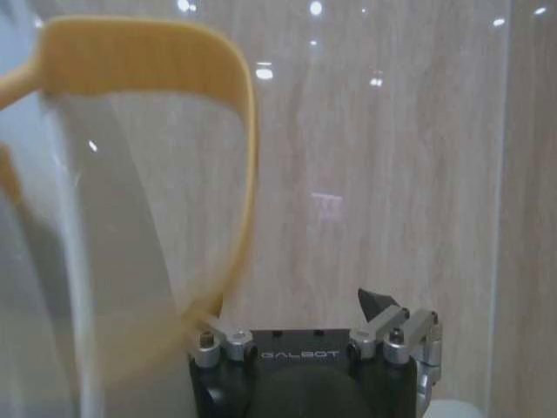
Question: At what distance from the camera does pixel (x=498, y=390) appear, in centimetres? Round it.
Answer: 51 cm.

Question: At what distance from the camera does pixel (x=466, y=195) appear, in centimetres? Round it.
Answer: 53 cm.

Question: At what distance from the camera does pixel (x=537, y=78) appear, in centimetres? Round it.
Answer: 46 cm.

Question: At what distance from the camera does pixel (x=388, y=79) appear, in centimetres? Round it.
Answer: 52 cm.

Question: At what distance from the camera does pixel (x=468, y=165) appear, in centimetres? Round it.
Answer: 52 cm.

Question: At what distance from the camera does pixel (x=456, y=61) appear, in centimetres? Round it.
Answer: 52 cm.

